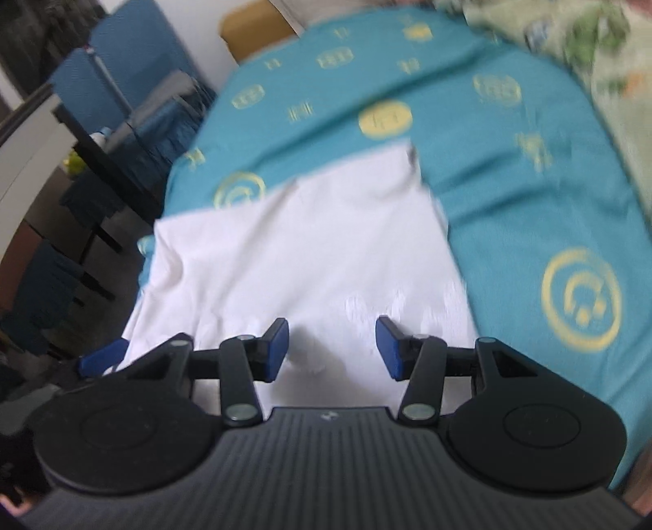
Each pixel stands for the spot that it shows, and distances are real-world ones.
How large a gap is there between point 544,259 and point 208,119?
0.677 meters

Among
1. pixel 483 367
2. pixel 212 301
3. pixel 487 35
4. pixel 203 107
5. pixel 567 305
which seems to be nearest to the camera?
pixel 483 367

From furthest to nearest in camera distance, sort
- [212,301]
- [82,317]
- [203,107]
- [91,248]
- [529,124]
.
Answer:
1. [91,248]
2. [82,317]
3. [203,107]
4. [529,124]
5. [212,301]

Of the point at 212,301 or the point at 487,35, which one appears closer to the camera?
the point at 212,301

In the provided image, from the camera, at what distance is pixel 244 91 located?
1.960 feet

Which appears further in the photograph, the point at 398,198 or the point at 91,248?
the point at 91,248

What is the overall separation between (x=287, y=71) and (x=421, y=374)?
26.73 inches

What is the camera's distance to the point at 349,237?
228 millimetres

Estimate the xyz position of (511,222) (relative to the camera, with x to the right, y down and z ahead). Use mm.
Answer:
(142, -24, 209)

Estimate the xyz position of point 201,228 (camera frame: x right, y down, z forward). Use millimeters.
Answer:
(-129, -25, 281)

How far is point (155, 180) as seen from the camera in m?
0.970

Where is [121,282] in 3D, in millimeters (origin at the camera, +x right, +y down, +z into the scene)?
(-901, 128, 1069)

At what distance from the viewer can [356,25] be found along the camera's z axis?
2.095ft

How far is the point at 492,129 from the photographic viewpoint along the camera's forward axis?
283 mm

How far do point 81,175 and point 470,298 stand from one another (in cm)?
130.1

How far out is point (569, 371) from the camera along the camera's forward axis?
136mm

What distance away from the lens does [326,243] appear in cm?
23.2

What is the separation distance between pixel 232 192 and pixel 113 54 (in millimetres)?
1227

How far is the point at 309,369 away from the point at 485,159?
234mm

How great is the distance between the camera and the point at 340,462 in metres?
0.043

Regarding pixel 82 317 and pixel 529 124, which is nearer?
pixel 529 124

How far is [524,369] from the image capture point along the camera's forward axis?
0.069 m

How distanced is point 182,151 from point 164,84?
1.263 ft
